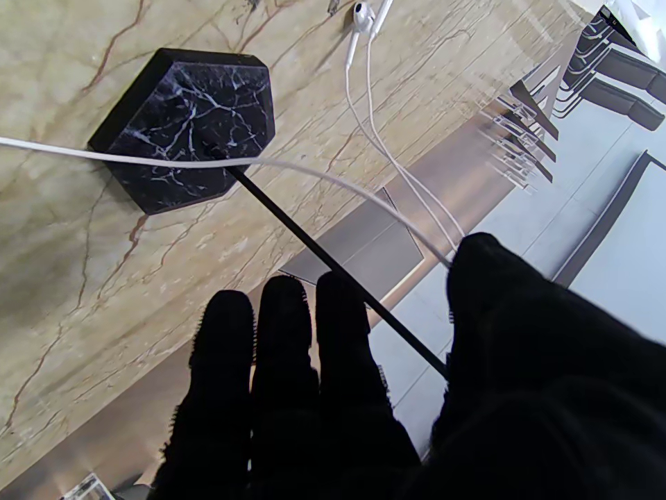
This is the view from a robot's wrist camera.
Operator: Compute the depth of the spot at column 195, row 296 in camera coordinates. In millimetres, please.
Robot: 356 mm, roughly.
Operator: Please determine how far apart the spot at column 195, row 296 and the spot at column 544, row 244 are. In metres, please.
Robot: Straight line: 0.553 m.
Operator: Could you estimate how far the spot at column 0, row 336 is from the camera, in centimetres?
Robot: 21.7 cm.
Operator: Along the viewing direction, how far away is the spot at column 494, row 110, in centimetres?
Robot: Somewhere near 75.5 cm.
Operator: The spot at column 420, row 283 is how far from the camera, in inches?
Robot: Close to 21.3 in.
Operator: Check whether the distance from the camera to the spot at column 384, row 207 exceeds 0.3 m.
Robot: yes
